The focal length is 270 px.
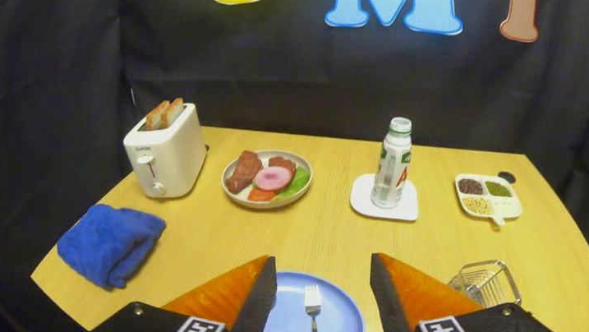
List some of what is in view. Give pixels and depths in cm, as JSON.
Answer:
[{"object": "pale wooden table", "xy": [340, 239], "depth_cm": 45.9}]

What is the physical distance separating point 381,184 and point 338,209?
105mm

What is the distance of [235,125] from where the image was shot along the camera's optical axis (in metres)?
0.868

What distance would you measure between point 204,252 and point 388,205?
37.0cm

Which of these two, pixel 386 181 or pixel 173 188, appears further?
pixel 173 188

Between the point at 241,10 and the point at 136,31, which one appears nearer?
the point at 241,10

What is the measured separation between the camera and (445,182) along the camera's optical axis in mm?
579

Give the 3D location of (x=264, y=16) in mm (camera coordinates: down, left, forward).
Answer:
(-459, 94, 624)

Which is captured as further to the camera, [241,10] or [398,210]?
[241,10]

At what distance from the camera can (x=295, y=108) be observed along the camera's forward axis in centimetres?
76.8

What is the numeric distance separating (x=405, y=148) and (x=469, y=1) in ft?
1.602

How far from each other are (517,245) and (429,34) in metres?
0.590

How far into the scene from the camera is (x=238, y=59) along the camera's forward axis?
721 mm

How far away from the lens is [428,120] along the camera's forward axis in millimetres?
671

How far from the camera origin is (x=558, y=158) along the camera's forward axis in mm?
535

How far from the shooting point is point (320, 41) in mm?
628

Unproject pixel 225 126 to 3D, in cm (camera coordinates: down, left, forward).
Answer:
(-14.9, 23.8, 89.0)

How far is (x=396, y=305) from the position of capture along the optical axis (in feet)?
0.290
